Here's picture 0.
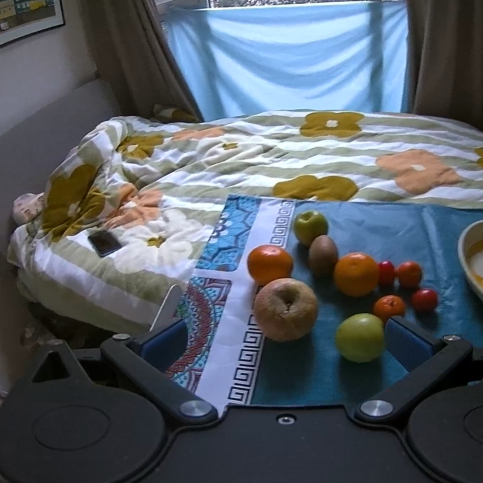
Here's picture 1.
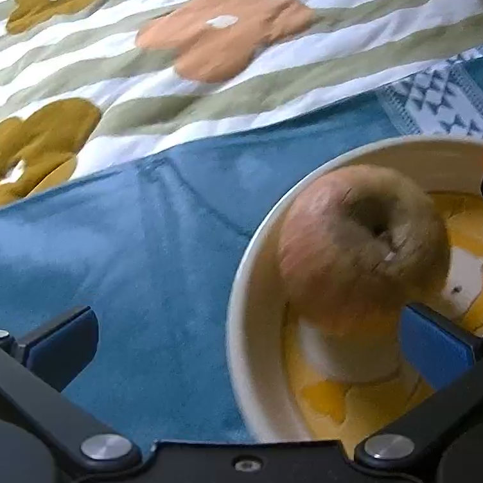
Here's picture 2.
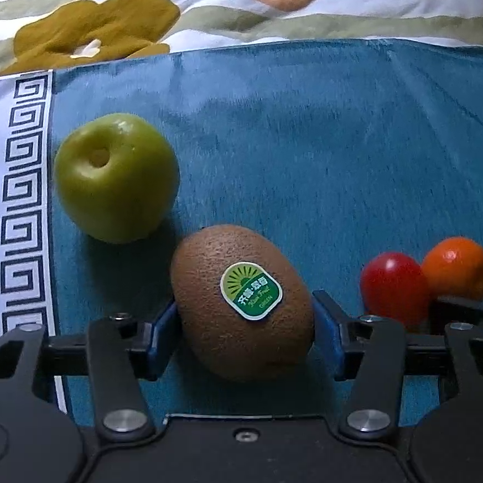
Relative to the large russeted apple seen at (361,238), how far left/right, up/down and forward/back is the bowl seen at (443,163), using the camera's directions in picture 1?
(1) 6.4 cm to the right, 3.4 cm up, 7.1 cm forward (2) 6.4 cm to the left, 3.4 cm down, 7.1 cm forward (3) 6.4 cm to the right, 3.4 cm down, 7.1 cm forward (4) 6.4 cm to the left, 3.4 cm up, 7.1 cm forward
(1) 6.4 cm to the right, 3.4 cm up, 7.1 cm forward
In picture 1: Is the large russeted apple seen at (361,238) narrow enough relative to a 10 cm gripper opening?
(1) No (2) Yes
(2) Yes
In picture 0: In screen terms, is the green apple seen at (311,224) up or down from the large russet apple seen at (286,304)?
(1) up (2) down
(1) up
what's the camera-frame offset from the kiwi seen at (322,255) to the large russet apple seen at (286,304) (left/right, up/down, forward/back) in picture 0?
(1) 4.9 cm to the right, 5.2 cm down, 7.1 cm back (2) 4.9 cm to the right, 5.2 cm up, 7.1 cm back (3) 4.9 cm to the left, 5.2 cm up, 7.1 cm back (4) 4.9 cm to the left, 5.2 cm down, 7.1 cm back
(4) 4.9 cm to the left, 5.2 cm down, 7.1 cm back
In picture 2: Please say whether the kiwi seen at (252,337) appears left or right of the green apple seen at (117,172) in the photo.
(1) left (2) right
(2) right
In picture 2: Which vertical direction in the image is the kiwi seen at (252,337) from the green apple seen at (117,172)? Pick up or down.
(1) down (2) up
(1) down
